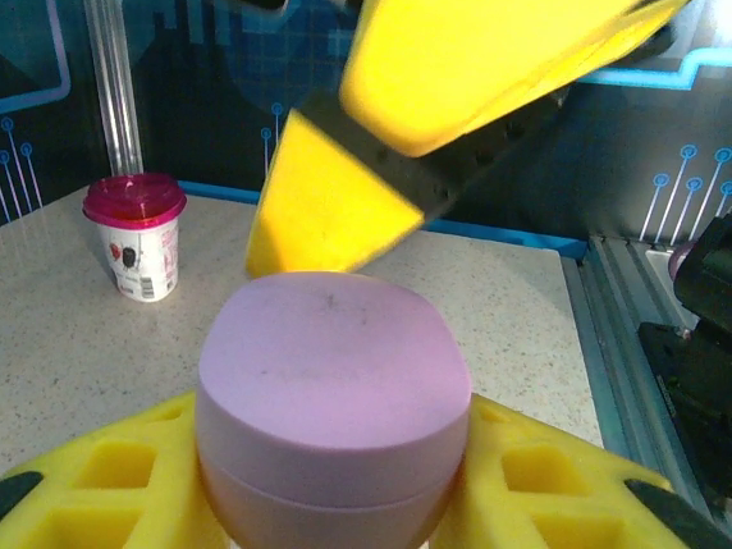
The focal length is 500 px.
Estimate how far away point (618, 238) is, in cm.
65.7
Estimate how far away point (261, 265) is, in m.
0.147
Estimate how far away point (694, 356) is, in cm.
37.6
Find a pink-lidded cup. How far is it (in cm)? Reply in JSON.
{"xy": [136, 209], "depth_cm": 45.2}
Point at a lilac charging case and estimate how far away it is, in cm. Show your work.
Location: (332, 405)
Edges: (196, 410), (467, 410)
Size in pixels = 467 - 196 = 271 px
Real size: about 3.4 cm
Depth = focal length * real size / size in pixels = 500 * 3.4 / 271 = 6.3 cm
